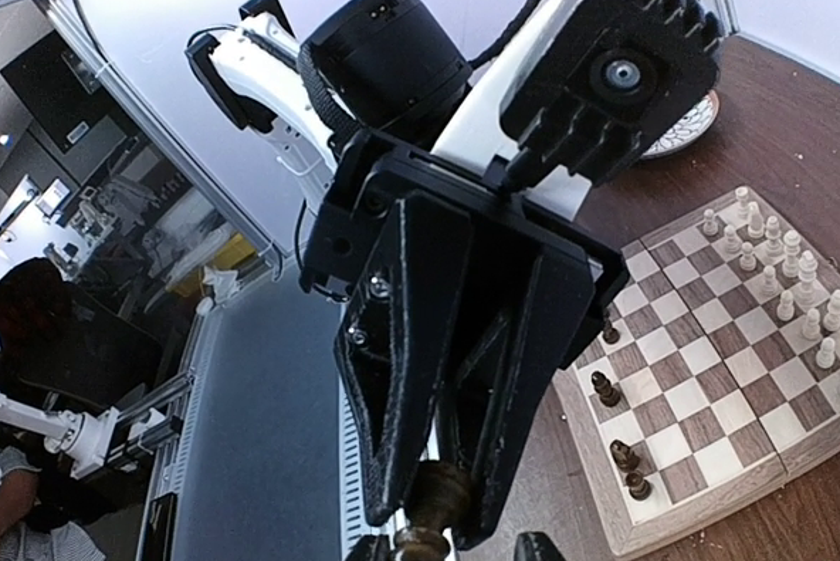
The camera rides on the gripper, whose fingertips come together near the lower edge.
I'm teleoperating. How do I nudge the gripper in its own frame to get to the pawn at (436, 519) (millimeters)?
left by 4 mm, up by 9 mm and forward by 3 mm
